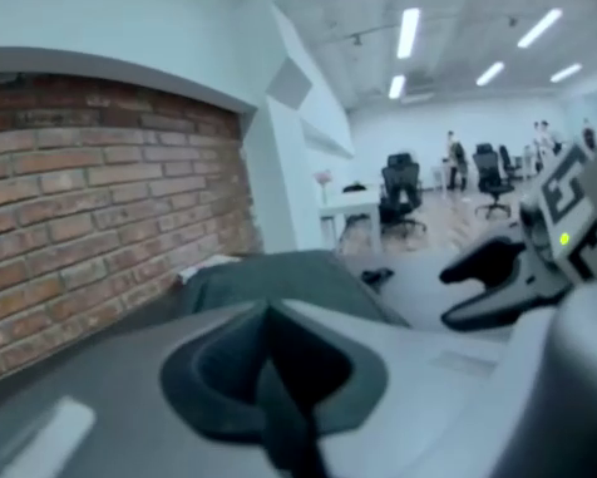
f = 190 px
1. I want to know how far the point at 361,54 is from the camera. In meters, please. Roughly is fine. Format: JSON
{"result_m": 2.33}
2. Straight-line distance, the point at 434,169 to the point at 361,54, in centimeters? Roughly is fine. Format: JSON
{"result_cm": 357}
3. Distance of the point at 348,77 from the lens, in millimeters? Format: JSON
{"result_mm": 3058}
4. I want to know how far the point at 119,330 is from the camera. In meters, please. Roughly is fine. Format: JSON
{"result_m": 0.32}
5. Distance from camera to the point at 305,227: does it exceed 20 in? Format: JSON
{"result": true}
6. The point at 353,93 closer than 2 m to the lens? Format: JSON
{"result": false}
